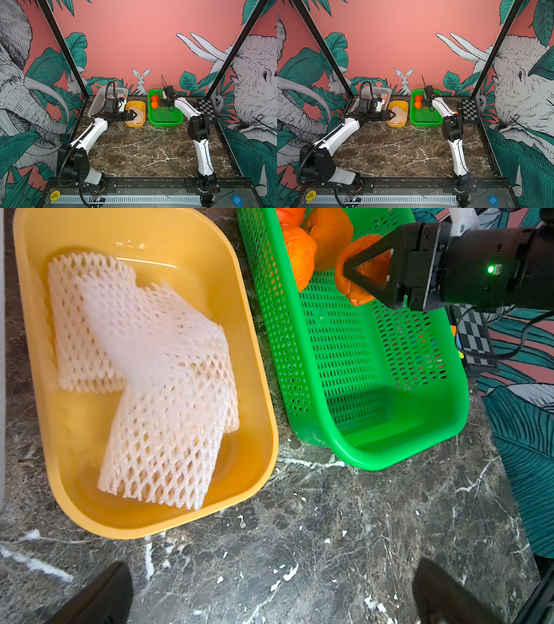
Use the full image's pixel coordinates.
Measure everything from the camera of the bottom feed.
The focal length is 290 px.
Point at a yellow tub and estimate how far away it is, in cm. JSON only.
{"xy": [149, 218], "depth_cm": 25.3}
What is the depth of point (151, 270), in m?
0.292
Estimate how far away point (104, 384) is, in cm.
23.4
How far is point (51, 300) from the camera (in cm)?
22.7
